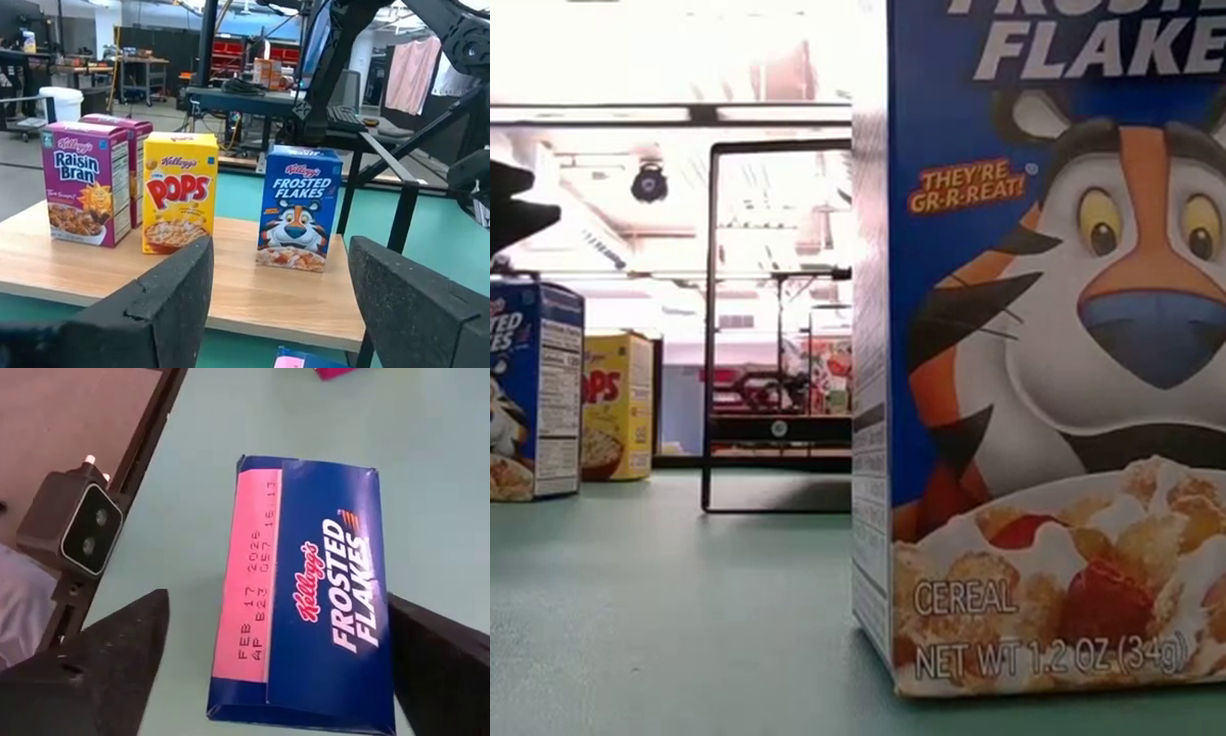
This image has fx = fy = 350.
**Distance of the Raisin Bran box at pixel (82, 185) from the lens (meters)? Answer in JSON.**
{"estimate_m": 0.351}

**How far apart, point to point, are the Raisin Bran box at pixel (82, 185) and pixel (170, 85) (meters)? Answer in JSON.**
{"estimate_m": 3.575}

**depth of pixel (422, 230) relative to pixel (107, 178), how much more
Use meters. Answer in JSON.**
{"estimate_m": 0.214}

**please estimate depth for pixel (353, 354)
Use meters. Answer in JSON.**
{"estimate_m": 0.277}

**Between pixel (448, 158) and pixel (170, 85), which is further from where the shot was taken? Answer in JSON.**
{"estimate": "pixel (170, 85)"}

